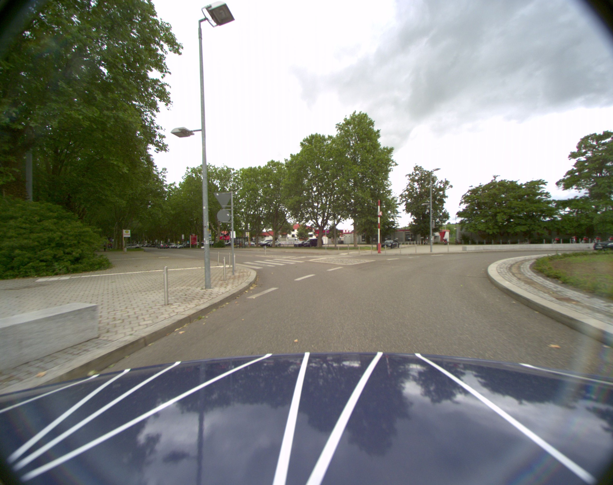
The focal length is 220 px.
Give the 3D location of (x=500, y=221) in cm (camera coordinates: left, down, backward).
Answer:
(-2967, -363, -3317)

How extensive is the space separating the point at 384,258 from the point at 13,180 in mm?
23810

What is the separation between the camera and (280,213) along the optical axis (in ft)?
154

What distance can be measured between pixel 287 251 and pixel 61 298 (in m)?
26.9

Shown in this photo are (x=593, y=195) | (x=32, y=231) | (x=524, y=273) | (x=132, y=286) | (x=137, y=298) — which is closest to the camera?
(x=137, y=298)

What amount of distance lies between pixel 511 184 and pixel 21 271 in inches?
2236

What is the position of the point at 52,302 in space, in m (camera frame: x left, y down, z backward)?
(7.14, 1.60, -6.02)

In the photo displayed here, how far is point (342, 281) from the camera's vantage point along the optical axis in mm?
9204

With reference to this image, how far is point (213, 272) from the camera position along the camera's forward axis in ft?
39.5

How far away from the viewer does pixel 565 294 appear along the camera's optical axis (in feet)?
18.6

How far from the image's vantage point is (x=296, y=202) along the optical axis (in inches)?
1327

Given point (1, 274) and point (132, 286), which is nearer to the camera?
point (132, 286)

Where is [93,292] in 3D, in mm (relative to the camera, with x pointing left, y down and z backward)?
(7052, 1578, -7095)

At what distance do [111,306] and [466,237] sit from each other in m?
51.9

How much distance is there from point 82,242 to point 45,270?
231cm

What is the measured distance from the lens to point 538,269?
9010 mm

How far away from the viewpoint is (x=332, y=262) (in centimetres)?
1603

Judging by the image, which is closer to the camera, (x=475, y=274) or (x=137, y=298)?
(x=137, y=298)

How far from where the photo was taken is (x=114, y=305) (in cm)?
563

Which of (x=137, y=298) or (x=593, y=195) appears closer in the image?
(x=137, y=298)

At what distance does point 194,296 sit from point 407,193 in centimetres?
5240

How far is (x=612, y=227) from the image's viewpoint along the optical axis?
27767 millimetres

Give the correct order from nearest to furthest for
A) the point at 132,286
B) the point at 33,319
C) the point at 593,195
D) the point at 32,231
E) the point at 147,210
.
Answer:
the point at 33,319
the point at 132,286
the point at 32,231
the point at 593,195
the point at 147,210
